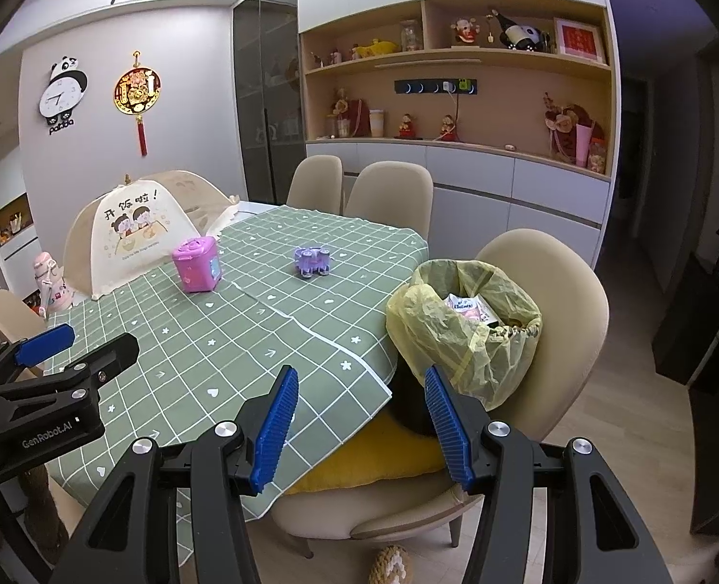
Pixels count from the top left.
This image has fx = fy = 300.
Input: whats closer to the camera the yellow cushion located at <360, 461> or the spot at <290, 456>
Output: spot at <290, 456>
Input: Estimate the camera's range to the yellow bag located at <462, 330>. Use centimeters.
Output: 34.1
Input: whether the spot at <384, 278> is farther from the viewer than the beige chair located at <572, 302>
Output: yes
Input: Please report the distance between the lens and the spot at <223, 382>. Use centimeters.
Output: 35.1
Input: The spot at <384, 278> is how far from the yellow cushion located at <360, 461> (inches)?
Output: 13.5
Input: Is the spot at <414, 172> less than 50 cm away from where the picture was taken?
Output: no
